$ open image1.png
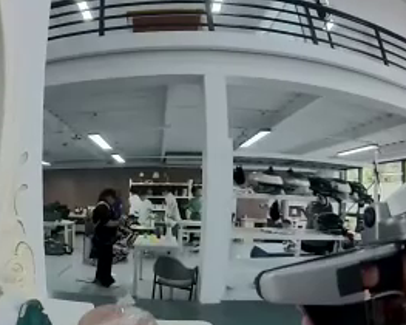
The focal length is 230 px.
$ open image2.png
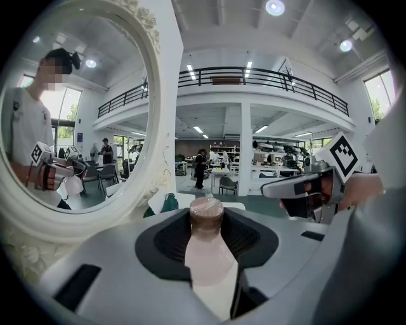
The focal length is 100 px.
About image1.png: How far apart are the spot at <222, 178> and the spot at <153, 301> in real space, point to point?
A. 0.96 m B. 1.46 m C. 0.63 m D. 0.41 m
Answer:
B. 1.46 m
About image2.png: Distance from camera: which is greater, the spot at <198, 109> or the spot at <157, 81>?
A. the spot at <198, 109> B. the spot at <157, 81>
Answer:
A. the spot at <198, 109>
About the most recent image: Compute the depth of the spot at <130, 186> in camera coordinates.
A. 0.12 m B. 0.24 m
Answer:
B. 0.24 m
